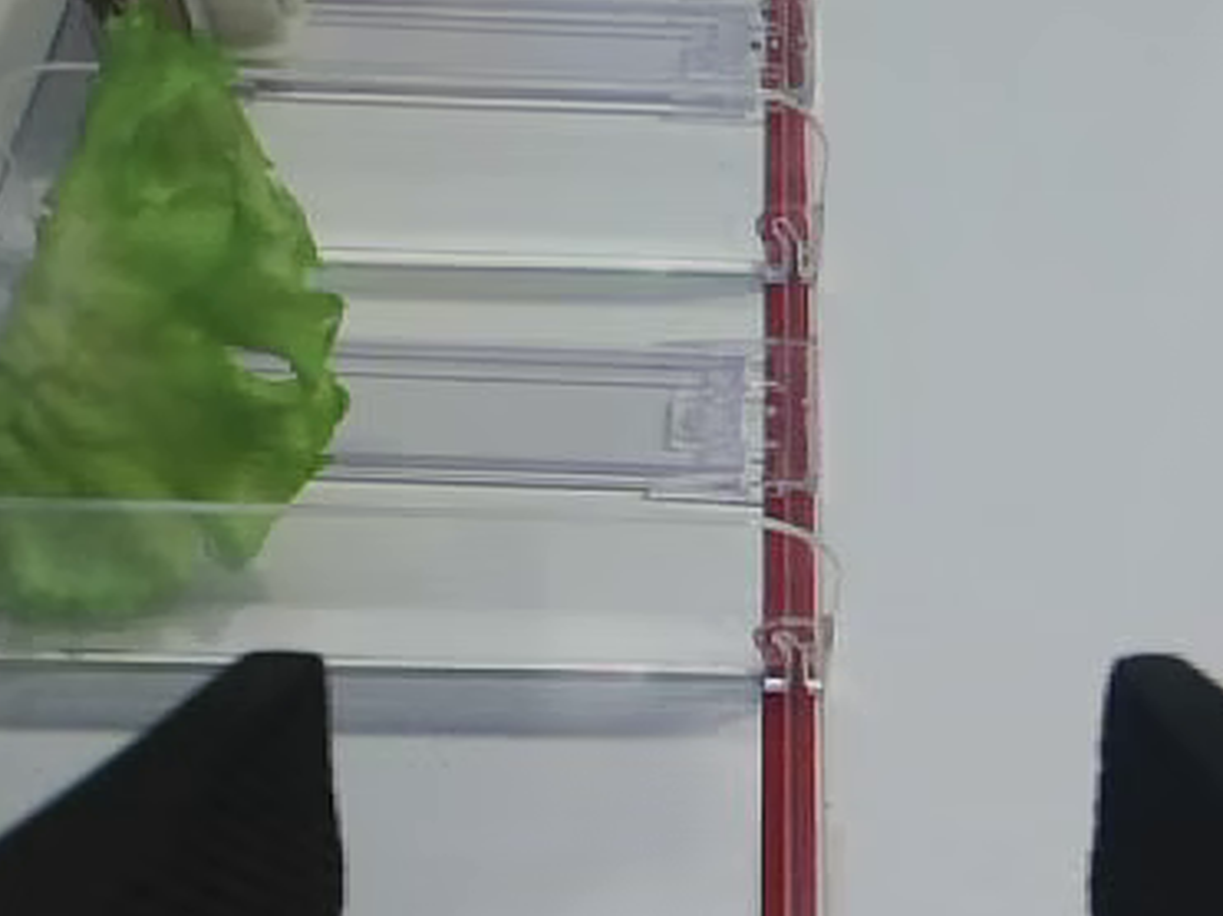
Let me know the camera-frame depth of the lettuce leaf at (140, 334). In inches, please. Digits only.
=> 11
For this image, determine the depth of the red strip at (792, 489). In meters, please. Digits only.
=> 0.34
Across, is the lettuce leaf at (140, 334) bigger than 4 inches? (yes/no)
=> No.
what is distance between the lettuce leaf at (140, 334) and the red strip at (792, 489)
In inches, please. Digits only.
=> 5
